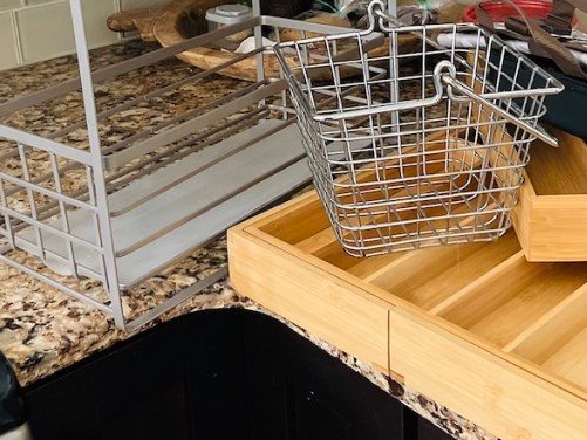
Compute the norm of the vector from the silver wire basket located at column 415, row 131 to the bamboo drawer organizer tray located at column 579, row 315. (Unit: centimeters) Around 16.1cm
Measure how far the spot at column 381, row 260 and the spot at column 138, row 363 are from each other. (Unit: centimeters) Around 18.6cm
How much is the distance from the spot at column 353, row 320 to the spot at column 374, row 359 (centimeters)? Around 2.9cm
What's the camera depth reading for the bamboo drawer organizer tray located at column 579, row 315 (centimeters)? Around 84.1cm
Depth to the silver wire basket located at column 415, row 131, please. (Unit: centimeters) Around 88.2cm
